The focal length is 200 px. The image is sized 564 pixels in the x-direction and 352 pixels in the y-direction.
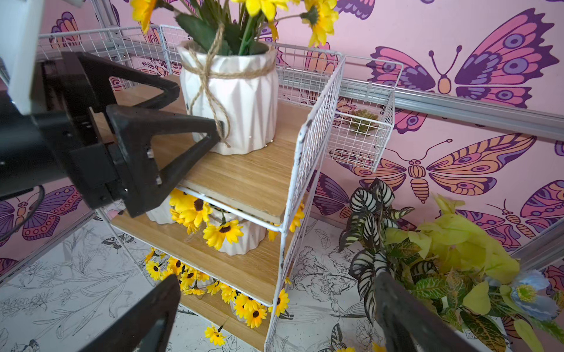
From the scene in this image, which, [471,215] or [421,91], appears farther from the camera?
[471,215]

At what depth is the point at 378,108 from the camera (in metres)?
0.434

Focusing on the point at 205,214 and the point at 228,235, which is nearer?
the point at 205,214

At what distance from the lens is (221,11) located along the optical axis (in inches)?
5.32

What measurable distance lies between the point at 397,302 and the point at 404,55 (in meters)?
0.437

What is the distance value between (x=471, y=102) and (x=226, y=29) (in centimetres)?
44.2

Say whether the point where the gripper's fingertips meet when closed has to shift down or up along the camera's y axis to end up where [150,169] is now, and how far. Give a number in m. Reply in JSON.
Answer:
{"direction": "up", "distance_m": 0.052}

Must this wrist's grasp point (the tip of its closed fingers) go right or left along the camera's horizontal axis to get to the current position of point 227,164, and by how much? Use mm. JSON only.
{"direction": "left", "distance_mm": 46}

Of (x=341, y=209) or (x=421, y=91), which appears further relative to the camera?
(x=341, y=209)

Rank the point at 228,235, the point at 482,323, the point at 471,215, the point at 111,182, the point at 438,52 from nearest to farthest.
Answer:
the point at 111,182 < the point at 228,235 < the point at 482,323 < the point at 438,52 < the point at 471,215

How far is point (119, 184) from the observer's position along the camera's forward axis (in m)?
0.128

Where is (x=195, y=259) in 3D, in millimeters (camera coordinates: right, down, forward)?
(-115, 114, 278)

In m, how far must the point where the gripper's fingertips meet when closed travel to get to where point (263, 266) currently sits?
0.194

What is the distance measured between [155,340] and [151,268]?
36.6 cm

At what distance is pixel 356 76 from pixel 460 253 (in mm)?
378

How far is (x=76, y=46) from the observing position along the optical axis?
0.527 metres

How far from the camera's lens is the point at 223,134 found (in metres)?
0.172

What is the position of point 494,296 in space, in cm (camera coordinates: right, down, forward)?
(33.6, 17.9, 30.5)

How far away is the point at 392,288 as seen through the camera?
8.3 centimetres

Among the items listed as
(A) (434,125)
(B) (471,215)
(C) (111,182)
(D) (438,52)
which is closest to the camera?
(C) (111,182)

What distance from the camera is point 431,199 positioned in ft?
1.662

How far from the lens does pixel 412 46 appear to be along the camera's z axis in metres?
0.364

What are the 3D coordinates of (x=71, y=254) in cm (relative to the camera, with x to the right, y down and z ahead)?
(-54.7, 20.4, 52.4)

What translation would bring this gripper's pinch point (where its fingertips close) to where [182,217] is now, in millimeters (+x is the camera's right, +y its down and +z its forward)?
(-84, -13, 80)

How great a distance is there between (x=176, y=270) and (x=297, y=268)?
303 mm

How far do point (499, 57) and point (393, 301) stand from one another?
18.33 inches

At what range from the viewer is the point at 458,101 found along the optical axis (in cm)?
35.1
